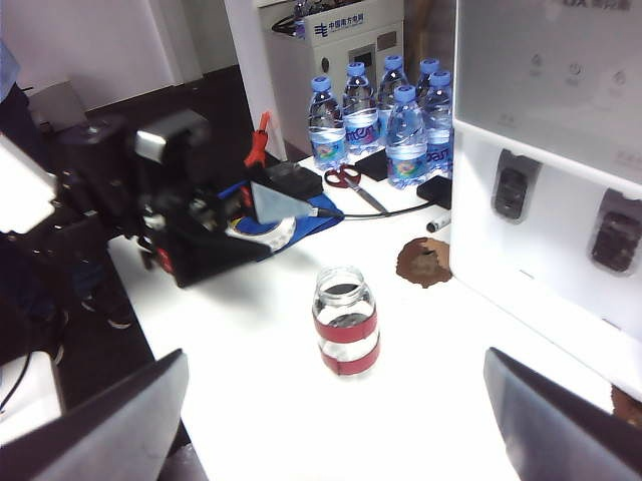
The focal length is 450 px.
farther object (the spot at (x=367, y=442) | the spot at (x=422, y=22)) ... The spot at (x=422, y=22).
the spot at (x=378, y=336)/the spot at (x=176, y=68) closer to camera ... The spot at (x=378, y=336).
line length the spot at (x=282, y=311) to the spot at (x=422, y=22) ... 74.2 in.
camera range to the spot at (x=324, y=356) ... 18.8 in.
